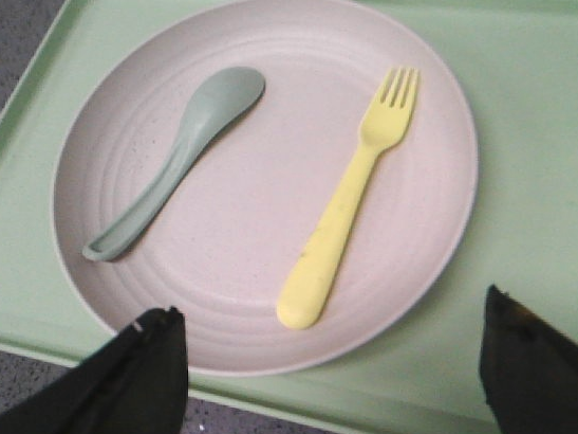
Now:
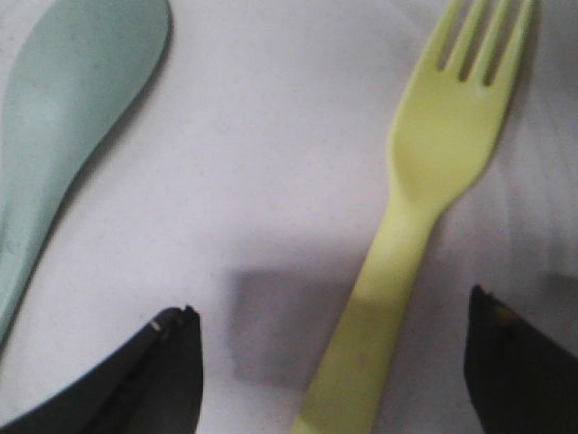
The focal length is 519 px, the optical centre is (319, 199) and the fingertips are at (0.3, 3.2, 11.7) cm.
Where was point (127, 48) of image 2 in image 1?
[245, 90]
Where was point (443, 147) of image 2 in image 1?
[382, 127]
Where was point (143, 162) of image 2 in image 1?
[243, 137]
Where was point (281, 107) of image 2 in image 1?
[311, 117]
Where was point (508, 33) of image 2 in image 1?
[409, 88]
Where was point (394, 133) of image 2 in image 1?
[361, 122]
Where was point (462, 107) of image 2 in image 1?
[391, 115]
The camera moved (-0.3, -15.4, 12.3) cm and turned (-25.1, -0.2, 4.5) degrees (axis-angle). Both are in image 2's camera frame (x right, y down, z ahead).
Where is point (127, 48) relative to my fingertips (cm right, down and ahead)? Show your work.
Match in image 1: (245, 90)
Lens distortion: small
Without the rotation = (245, 90) rotated by (25.1, 0.2, -4.5) degrees = (210, -183)
Shift in y = -183 − 48 = -231 px
Pixels from centre = -183 − 199 = -382 px
Depth = (focal length × move down − pixels from centre × move ahead) / shift = (519 × (-15.4) − (-382) × 12.3) / (-231) = (-7992.6 − (-4698.6)) / (-231) = -3294 / (-231) = 14.3 cm
Right of the camera = (x − centre x) × depth / focal length = (127 − 319) × 14.3 / 519 = -5.3 cm
Down from the camera = (y − centre y) × depth / focal length = (48 − 199) × 14.3 / 519 = -4.2 cm
From the fingertips = (right, down, depth) − fingertips = (-5.3, -4.2, 14.3) − (0.3, 3.2, 11.7) = (-5.6, -7.4, 2.6) cm
Between the fingers? no
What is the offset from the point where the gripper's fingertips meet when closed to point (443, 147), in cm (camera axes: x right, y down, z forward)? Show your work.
Match in image 1: (382, 127)
Lens distortion: small
Without the rotation = (382, 127) rotated by (25.1, 0.2, -4.5) degrees = (379, -144)
Shift in y = -144 − 147 = -291 px
Pixels from centre = -144 − 199 = -343 px
Depth = (focal length × move down − pixels from centre × move ahead) / shift = (519 × (-15.4) − (-343) × 12.3) / (-291) = (-7992.6 − (-4218.9)) / (-291) = -3773.7 / (-291) = 13.0 cm
Right of the camera = (x − centre x) × depth / focal length = (443 − 319) × 13.0 / 519 = 3.1 cm
Down from the camera = (y − centre y) × depth / focal length = (147 − 199) × 13.0 / 519 = -1.3 cm
From the fingertips = (right, down, depth) − fingertips = (3.1, -1.3, 13.0) − (0.3, 3.2, 11.7) = (2.8, -4.5, 1.3) cm
Between the fingers? no
